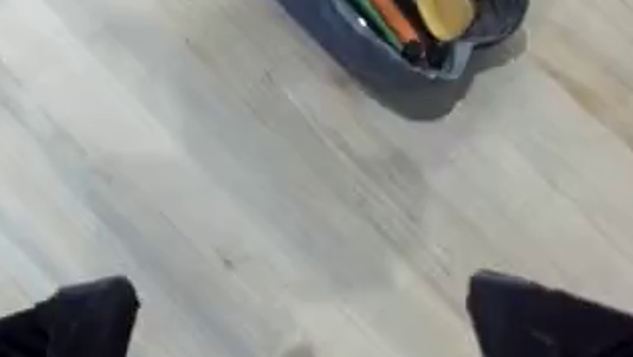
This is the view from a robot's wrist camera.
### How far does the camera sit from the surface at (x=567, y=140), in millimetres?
Measured from the camera, the surface at (x=567, y=140) is 432 millimetres away.

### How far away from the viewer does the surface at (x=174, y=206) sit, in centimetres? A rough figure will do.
In camera coordinates, the surface at (x=174, y=206) has a depth of 45 centimetres.

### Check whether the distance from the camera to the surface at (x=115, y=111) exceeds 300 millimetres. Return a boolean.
true

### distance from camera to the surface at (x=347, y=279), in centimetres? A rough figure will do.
The distance between the lens and the surface at (x=347, y=279) is 43 centimetres.

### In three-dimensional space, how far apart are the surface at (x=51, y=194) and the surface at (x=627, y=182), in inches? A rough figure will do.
Straight-line distance, the surface at (x=51, y=194) to the surface at (x=627, y=182): 14 inches.

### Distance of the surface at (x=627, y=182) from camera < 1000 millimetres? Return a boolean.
true

